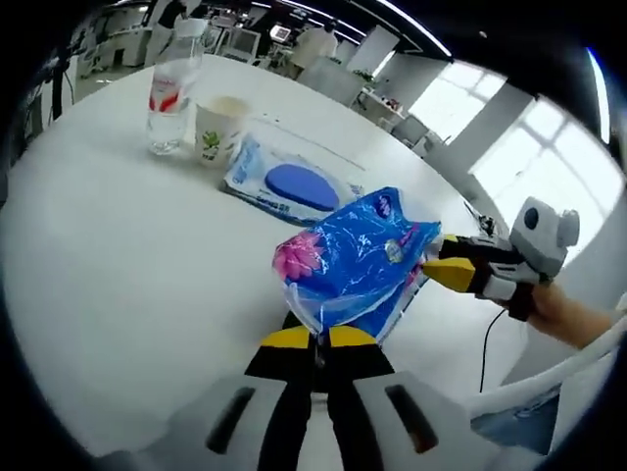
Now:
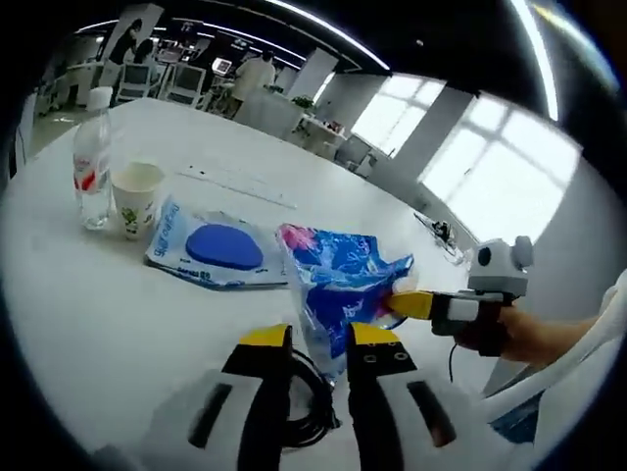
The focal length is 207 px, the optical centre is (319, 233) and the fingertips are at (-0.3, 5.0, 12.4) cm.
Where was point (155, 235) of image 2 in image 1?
[234, 165]
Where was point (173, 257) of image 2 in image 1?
[253, 187]
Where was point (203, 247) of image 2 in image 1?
[282, 183]
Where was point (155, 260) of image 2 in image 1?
[233, 186]
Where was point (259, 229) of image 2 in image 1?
[334, 177]
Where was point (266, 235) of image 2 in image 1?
[341, 184]
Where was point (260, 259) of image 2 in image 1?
[336, 203]
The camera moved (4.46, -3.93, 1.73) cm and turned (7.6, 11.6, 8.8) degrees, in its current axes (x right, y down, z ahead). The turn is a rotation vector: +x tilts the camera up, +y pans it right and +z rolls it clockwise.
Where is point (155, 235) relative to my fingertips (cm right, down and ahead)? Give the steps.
In image 1: (234, 165)
Lens distortion: too large to triangulate
Depth by eye ≈ 19.8 cm
Right of the camera ≈ -20.6 cm
Down from the camera ≈ 0.3 cm
From the fingertips = (right, down, depth) − fingertips = (-20.6, 0.3, 19.8) − (-0.3, 5.0, 12.4) = (-20.3, -4.7, 7.4) cm
Is that point where the fingertips would close? no
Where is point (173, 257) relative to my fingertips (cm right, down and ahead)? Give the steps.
In image 1: (253, 187)
Lens distortion: too large to triangulate
Depth by eye ≈ 20.9 cm
Right of the camera ≈ -18.1 cm
Down from the camera ≈ 3.0 cm
From the fingertips = (right, down, depth) − fingertips = (-18.1, 3.0, 20.9) − (-0.3, 5.0, 12.4) = (-17.8, -2.0, 8.5) cm
Is that point where the fingertips would close? no
